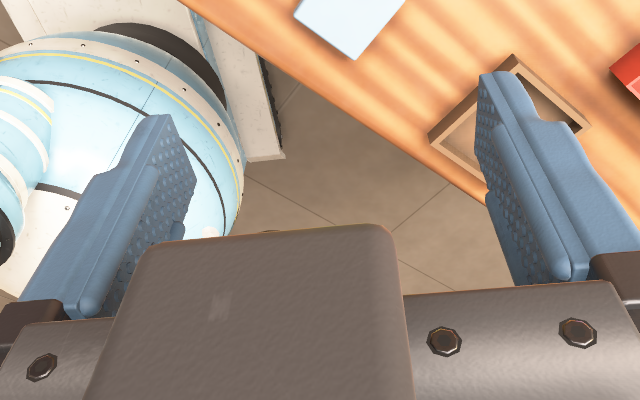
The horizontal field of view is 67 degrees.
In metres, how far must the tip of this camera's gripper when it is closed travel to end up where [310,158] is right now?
1.382

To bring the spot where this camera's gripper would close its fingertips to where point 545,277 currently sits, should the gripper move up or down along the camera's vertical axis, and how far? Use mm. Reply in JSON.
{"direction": "down", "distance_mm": 39}

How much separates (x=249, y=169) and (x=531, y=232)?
1.491m

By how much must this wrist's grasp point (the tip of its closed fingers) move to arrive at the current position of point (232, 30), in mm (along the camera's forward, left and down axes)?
(271, 79, -128)

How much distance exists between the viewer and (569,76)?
1.471ft

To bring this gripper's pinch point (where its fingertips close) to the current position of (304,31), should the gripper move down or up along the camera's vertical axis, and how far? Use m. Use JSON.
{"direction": "up", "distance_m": 0.127}

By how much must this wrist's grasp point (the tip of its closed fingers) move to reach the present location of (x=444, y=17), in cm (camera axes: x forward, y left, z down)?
(25.8, -10.5, -13.5)

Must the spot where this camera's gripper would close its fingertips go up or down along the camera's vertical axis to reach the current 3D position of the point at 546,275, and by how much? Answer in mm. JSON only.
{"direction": "down", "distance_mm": 38}

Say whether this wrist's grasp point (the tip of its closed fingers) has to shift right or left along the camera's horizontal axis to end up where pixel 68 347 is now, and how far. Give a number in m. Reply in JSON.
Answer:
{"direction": "left", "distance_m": 0.042}

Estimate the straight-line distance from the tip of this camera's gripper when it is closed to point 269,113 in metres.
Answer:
1.136

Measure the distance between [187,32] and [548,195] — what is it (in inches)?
42.48

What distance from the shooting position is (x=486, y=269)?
1.866 meters

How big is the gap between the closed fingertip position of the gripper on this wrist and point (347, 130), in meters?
1.321

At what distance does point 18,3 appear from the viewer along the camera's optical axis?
1091 mm

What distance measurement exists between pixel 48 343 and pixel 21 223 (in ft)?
2.047

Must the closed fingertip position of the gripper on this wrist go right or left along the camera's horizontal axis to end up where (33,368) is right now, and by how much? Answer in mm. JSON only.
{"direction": "left", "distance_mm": 46}

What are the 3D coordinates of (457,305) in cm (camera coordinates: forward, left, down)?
(7.1, -2.0, 1.6)

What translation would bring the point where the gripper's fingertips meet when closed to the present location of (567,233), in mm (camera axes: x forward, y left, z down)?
(-65, -45, 29)

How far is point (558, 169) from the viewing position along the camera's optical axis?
0.104 meters

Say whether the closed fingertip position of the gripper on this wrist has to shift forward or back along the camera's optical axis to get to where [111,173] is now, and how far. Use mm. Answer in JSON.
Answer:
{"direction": "back", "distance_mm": 27}
